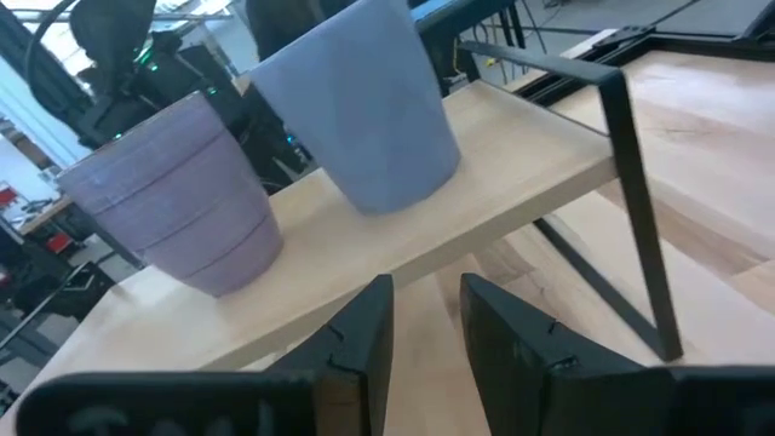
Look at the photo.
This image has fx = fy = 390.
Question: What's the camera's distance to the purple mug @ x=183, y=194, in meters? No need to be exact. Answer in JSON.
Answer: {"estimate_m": 0.20}

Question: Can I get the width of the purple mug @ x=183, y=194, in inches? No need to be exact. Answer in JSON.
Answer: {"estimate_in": 3}

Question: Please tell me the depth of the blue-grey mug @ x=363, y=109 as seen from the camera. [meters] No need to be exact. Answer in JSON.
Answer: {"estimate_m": 0.18}

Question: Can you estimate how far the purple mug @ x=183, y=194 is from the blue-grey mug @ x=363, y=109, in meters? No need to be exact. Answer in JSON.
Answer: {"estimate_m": 0.10}

